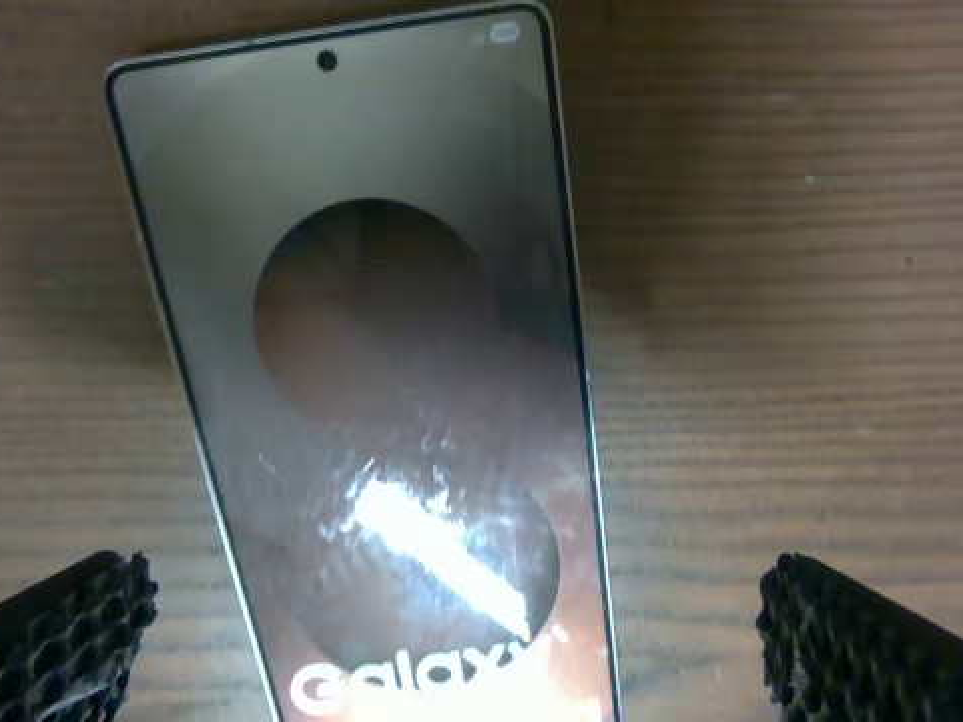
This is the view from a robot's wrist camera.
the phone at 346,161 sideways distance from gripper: left by 1.8 centimeters
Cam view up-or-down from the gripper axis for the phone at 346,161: up
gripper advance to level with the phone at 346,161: 4.5 centimeters
